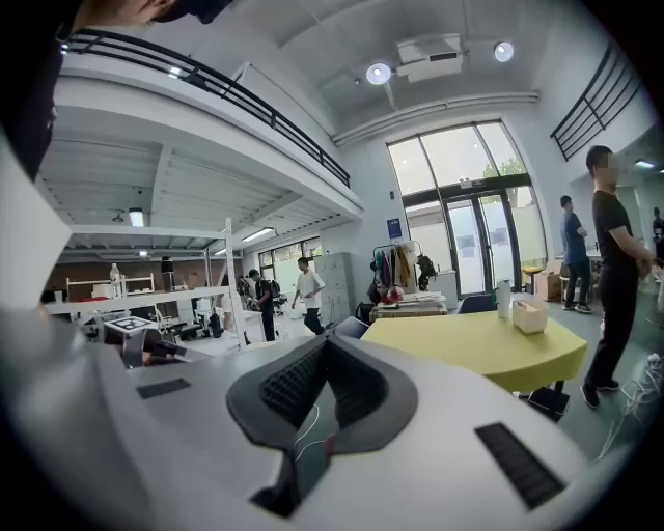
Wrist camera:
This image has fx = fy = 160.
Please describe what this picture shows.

A wide-angle view shows a bright, high-ceilinged workspace with several people standing or walking, a table with a yellow-green covering, a rack of clothes, tall glass doors and an upper level with black railings.

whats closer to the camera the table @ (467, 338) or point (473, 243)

The table @ (467, 338).

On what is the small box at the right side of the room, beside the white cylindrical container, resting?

On the yellow-green table.

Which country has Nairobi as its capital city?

Kenya.

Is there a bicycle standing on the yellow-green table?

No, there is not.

